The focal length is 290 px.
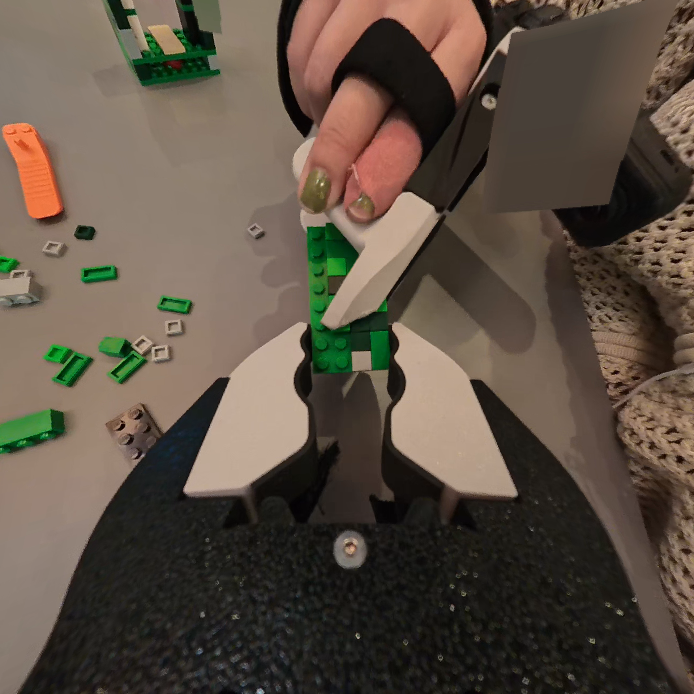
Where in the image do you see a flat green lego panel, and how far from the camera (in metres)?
(330,353), 0.119 metres

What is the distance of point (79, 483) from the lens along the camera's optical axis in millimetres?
127

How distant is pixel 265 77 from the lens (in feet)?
0.852

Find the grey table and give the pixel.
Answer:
(180, 165)

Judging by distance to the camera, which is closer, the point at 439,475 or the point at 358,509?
the point at 439,475

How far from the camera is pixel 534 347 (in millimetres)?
195

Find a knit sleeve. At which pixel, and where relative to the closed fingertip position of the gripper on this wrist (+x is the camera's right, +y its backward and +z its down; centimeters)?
(638, 338), offset (19.4, -5.1, 0.3)

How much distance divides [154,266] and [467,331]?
0.199m

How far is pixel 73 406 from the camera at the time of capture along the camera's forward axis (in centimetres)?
13.8

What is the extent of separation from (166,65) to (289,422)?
32.1 centimetres

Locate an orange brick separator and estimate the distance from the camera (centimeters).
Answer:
(34, 176), 17.6 centimeters

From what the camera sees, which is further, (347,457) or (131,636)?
(347,457)

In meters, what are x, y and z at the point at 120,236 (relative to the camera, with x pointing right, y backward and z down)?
(-0.138, -0.177, -0.067)

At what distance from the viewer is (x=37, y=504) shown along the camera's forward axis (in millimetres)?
122

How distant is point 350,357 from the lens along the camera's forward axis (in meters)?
0.119

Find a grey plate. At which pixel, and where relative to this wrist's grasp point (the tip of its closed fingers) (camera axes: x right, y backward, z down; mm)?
(133, 435), offset (-100, 9, 50)

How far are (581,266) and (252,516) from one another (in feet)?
0.919

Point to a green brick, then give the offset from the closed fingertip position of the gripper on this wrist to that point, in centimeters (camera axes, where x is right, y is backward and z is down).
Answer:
(30, 428), offset (-13.8, 1.8, 4.4)

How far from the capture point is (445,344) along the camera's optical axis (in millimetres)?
185

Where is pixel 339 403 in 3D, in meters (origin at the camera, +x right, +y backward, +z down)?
(-0.004, -0.160, 0.031)

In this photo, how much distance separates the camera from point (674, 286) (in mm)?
157
